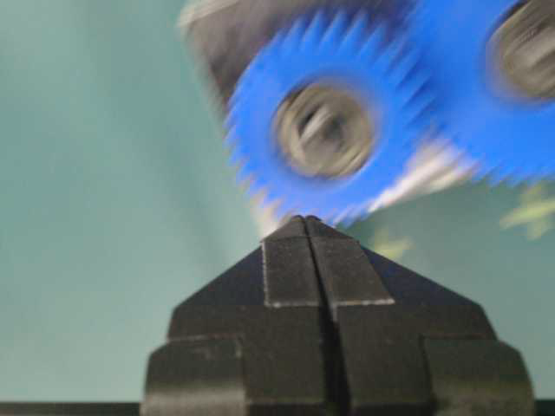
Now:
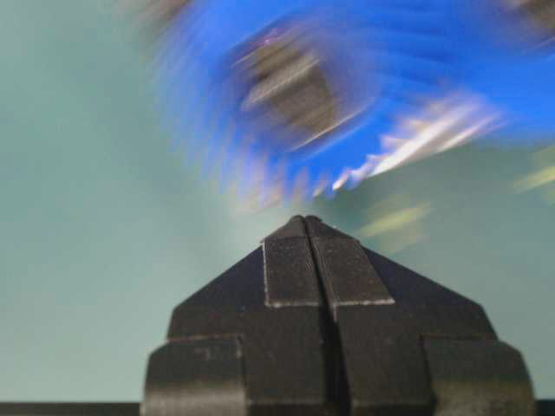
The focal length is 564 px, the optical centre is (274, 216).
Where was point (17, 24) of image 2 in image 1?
[30, 99]
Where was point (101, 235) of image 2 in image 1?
[93, 279]
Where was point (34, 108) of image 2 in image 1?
[40, 169]
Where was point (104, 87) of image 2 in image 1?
[102, 153]
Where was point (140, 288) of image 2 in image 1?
[126, 327]
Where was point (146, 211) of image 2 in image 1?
[135, 259]
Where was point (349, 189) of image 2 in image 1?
hidden
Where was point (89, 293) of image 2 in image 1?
[80, 331]
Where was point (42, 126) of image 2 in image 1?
[46, 185]
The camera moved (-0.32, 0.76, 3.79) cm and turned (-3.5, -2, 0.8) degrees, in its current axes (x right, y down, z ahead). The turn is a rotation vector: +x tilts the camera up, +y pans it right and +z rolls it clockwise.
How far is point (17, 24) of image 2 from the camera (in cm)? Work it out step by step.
Match in image 1: (30, 99)
Lens distortion: small
Corrected for the turn = (30, 99) rotated by (3.5, 2, -0.8) degrees = (48, 68)
Disparity in y = 68 - 24 = 44 px
Pixels from centre = 68 - 216 = -148 px
Depth = (focal length * move down - pixels from centre * move ahead) / disparity = (564 * 0.76 - (-148) * 3.79) / 44 = (428.64 - (-560.92)) / 44 = 989.56 / 44 = 22.5 cm
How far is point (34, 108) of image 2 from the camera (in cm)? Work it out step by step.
Match in image 1: (40, 169)
Lens distortion: small
Corrected for the turn = (40, 169) rotated by (3.5, 2, -0.8) degrees = (60, 138)
Disparity in y = 138 - 108 = 30 px
Pixels from centre = 138 - 216 = -78 px
Depth = (focal length * move down - pixels from centre * move ahead) / disparity = (564 * 0.76 - (-78) * 3.79) / 30 = (428.64 - (-295.62)) / 30 = 724.26 / 30 = 24.1 cm
